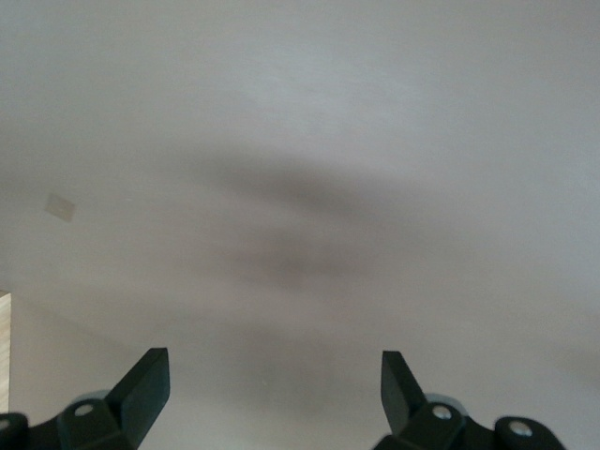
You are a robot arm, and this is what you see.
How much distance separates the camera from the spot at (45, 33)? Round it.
34 cm.
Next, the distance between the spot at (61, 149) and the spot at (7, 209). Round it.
10 cm.
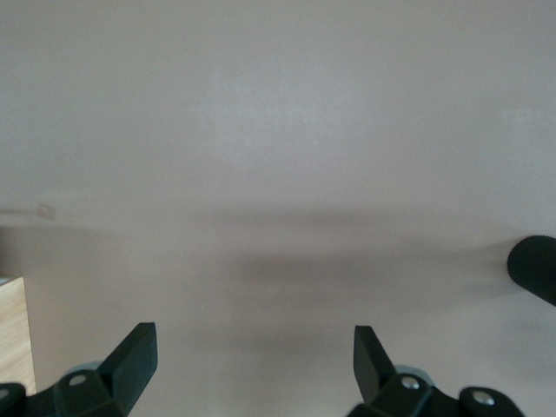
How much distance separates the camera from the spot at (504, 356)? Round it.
58 cm.
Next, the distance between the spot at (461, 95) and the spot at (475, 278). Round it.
30 cm.
